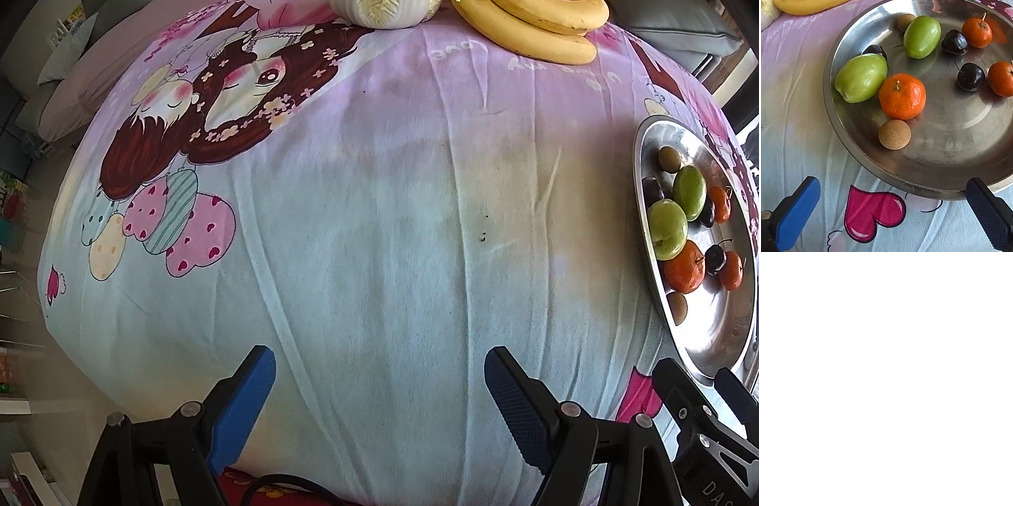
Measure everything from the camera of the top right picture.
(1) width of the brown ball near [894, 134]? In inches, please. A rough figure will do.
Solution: approximately 1 in
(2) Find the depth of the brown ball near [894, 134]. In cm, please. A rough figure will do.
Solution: approximately 14 cm
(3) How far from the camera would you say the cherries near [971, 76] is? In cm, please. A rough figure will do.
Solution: approximately 15 cm
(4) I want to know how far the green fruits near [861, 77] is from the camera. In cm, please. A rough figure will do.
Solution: approximately 14 cm
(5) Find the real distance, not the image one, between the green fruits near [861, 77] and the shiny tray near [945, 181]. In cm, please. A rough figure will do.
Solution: approximately 11 cm
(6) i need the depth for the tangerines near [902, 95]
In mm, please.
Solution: approximately 138 mm
